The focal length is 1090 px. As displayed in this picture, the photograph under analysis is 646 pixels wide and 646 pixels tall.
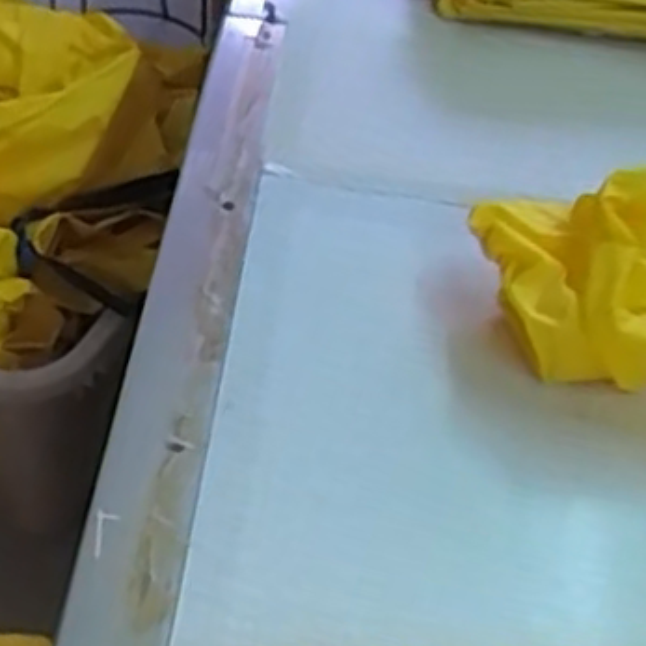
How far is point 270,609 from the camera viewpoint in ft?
1.63

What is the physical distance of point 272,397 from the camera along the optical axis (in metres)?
0.58

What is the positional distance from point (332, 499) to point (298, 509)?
0.02m

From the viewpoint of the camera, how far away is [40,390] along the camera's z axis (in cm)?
106.7

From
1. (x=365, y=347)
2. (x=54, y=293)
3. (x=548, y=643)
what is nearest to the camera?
(x=548, y=643)

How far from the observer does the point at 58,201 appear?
1.14 metres

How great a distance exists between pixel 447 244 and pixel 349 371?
4.34 inches

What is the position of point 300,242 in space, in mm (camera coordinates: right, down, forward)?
(-14, -47, 653)

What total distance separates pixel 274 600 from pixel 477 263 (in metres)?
0.24

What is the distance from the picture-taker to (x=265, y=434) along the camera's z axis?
56.5 centimetres

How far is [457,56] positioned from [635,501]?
1.244 ft

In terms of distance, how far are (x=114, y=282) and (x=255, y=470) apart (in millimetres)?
609

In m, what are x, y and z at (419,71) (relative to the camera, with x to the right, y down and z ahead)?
(0.066, -0.175, 0.787)

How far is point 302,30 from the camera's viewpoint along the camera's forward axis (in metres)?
0.80

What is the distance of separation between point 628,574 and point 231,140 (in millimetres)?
360

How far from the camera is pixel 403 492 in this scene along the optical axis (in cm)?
55.6

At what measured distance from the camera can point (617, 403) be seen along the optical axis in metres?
0.59

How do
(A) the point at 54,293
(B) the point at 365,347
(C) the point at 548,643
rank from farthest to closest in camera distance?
(A) the point at 54,293 > (B) the point at 365,347 > (C) the point at 548,643

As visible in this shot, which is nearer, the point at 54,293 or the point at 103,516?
the point at 103,516

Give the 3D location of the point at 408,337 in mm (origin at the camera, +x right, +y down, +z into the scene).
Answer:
(47, 9, 614)

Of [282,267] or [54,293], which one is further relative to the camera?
[54,293]

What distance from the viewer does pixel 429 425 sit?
0.59m

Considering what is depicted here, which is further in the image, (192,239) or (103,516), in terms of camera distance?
(192,239)
